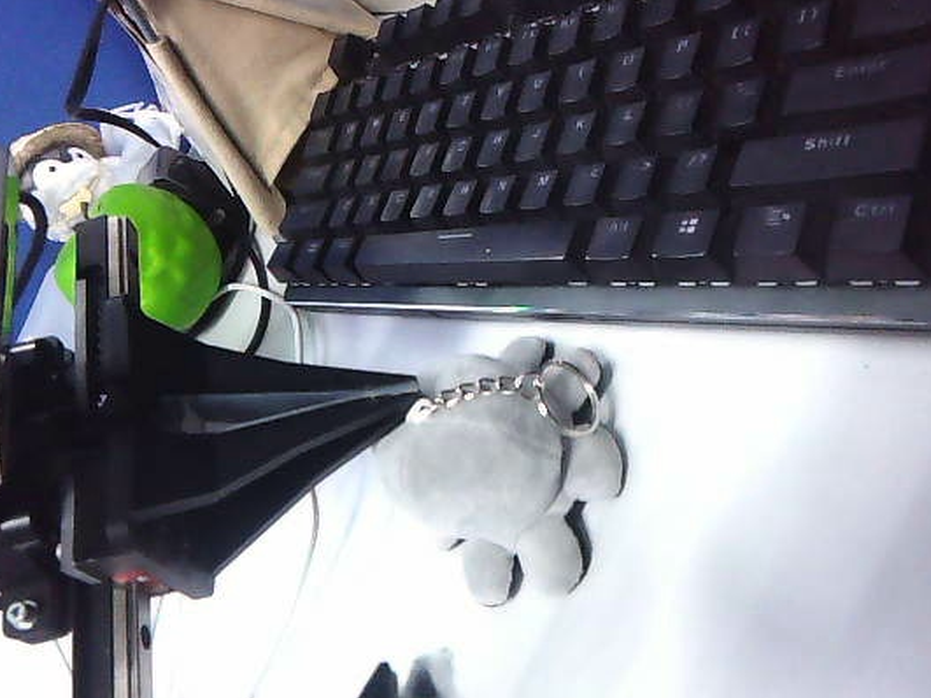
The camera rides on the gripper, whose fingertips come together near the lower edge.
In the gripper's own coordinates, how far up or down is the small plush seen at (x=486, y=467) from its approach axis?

6.5 cm down

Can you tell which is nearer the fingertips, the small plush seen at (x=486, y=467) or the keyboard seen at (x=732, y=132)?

the small plush

